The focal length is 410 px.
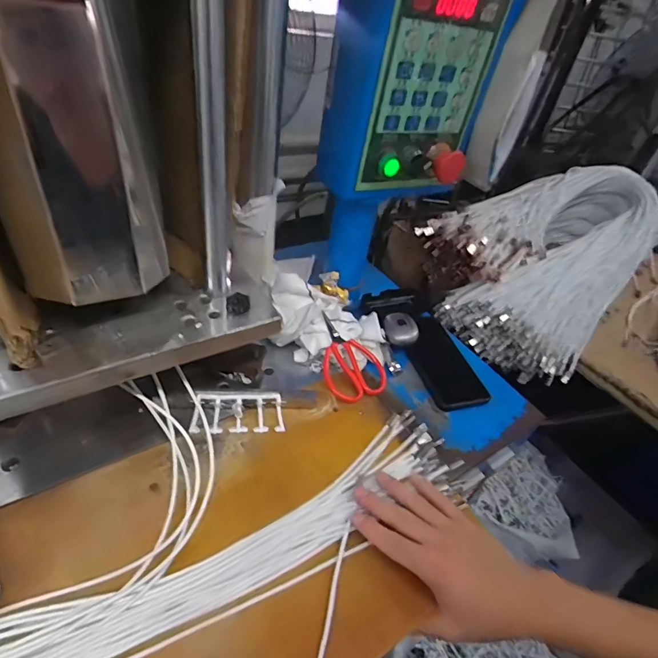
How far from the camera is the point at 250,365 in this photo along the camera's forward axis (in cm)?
50.2

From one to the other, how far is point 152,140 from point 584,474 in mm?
1389

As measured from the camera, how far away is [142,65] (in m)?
0.299

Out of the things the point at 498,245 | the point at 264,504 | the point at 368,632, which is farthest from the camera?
the point at 498,245

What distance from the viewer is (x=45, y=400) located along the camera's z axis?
0.325 metres

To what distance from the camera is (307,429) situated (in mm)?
452

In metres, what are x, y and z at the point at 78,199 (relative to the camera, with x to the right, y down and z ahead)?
(-0.176, -0.091, 0.285)

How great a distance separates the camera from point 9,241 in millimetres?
298

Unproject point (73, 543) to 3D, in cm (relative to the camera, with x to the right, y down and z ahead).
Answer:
(-21.4, 18.0, 34.1)

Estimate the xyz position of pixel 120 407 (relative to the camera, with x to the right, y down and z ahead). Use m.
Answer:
(-0.221, 0.083, 0.431)

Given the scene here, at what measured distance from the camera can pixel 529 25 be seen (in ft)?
1.366

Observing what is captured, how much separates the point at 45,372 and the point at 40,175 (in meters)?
0.152

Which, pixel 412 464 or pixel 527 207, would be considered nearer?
pixel 412 464

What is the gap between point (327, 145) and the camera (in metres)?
0.485

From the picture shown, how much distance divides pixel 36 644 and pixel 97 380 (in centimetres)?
18.7

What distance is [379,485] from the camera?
1.333 ft

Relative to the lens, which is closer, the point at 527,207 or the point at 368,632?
the point at 368,632

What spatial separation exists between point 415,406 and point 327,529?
19.1 cm

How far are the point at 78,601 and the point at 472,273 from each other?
671 mm

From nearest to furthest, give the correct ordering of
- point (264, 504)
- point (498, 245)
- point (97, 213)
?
1. point (97, 213)
2. point (264, 504)
3. point (498, 245)

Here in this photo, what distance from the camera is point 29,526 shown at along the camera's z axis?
1.138ft

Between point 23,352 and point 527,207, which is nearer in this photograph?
point 23,352
